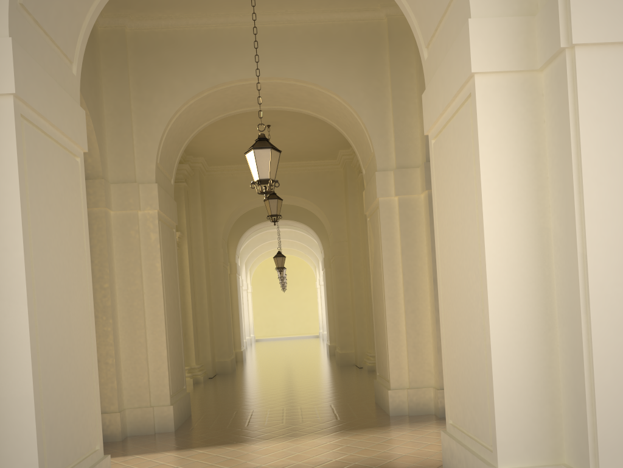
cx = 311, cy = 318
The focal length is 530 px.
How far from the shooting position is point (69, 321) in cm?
486

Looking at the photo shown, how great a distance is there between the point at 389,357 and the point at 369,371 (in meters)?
6.55

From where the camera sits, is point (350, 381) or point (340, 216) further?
point (340, 216)

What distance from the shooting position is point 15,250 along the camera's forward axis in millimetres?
4099

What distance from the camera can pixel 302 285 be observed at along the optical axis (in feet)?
144

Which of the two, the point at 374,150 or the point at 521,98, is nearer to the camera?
the point at 521,98

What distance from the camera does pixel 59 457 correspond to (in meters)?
4.50

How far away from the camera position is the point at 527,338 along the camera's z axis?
4276 mm

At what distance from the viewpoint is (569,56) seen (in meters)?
3.90

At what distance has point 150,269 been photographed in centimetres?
859

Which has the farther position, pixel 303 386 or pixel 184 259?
pixel 184 259

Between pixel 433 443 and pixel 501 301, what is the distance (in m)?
3.09

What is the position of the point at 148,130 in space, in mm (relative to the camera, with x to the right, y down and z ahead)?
(-2628, -3026, 8570)

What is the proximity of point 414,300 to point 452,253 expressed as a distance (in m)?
3.63

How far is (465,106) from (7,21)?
12.1 ft

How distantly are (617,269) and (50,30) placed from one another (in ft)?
16.9

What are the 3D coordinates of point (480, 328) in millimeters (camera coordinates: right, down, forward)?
(1418, 76, 4475)

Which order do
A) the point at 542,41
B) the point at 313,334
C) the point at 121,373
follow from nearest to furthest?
1. the point at 542,41
2. the point at 121,373
3. the point at 313,334

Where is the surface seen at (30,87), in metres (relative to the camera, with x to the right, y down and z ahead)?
(-2.28, -1.88, 4.32)

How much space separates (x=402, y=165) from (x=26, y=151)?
5892 millimetres

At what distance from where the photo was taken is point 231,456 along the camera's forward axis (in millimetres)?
6798

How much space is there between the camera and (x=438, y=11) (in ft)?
16.0

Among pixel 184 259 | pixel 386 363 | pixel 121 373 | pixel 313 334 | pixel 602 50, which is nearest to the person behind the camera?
pixel 602 50
